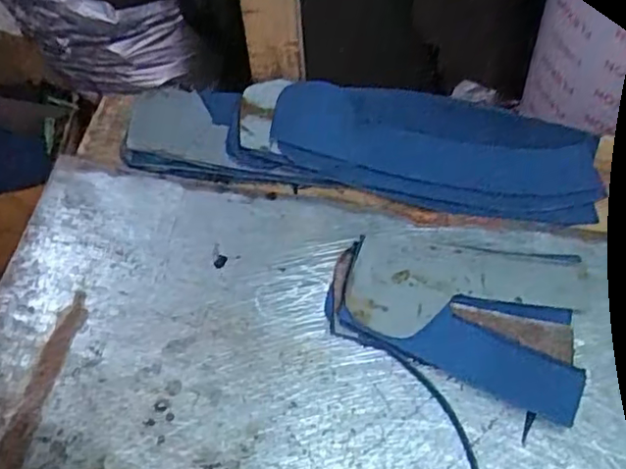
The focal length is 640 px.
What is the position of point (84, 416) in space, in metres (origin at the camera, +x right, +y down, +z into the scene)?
(-0.128, 0.102, 0.357)

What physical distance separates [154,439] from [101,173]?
194 mm

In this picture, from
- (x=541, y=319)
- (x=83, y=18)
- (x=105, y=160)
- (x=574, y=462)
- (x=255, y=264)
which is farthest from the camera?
(x=83, y=18)

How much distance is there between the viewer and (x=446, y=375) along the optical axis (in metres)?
0.356

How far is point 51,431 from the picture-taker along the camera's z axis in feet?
1.159

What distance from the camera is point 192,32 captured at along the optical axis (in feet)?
3.778

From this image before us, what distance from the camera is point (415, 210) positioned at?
0.418 metres

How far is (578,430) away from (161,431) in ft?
0.739

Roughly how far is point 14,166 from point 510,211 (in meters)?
1.295

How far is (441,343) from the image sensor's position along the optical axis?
0.359 metres

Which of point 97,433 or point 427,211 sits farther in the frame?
point 427,211

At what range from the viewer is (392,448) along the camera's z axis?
13.44 inches

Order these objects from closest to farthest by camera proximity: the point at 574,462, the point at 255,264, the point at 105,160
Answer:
the point at 574,462 < the point at 255,264 < the point at 105,160

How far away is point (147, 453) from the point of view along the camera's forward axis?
1.130ft

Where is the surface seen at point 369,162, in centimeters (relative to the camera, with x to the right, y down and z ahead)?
(3.7, -4.7, 41.7)

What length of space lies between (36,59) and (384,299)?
115.9cm

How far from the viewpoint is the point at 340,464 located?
338 mm

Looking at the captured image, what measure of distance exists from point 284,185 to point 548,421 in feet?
0.720

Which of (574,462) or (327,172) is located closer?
(574,462)

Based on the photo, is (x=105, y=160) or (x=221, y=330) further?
(x=105, y=160)

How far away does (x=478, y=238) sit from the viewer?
1.300 feet

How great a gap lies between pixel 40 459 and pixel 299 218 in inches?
8.11

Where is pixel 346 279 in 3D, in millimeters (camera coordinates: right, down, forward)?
(20, 26, 374)
